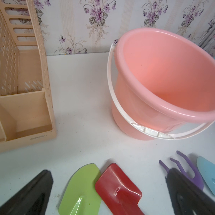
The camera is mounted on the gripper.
<question>What is the depth value of pixel (184, 65)? A rough figure will do.</question>
<answer>28 cm</answer>
<question>What is the depth value of the lime spade at (79, 191)? A rough figure will do.</question>
<answer>24 cm</answer>
<question>What is the depth value of pixel (48, 67)? A rough figure will do.</question>
<answer>40 cm</answer>
<question>What is the depth value of pixel (0, 98)? A rough figure will do.</question>
<answer>22 cm</answer>
